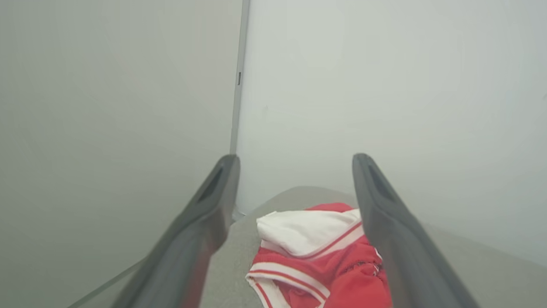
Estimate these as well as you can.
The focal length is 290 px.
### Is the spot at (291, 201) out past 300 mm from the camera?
yes

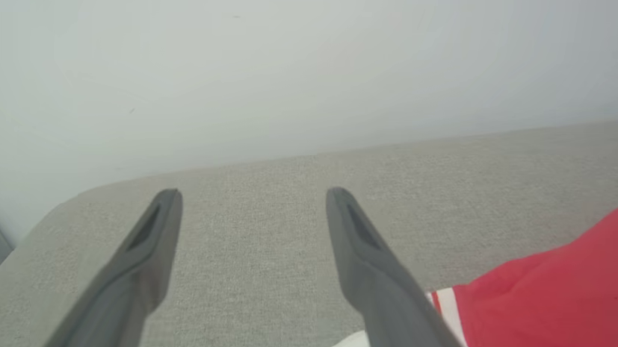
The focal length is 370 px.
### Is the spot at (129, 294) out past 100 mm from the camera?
no

